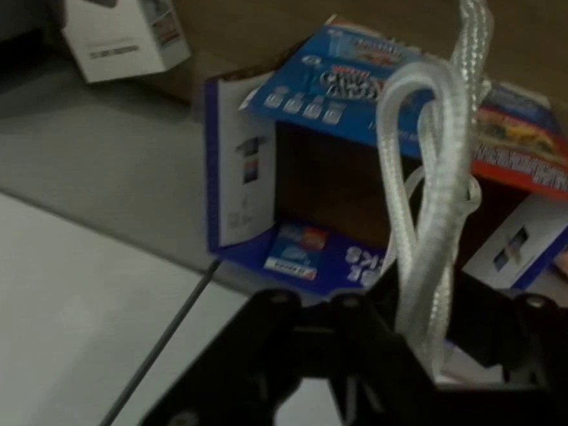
Q: How much farther from the camera is the spot at (51, 261) than the spot at (77, 367) in centimeters? Roughly is fine. Leave out the unit.
A: 7
Q: I need to know which is nearer the camera, the spot at (77, 198) or the spot at (251, 339).
A: spot at (251, 339)
Q: Say the depth of the spot at (145, 383). In centimeters, please. Roughly is fine. Leave out the unit.
A: 36
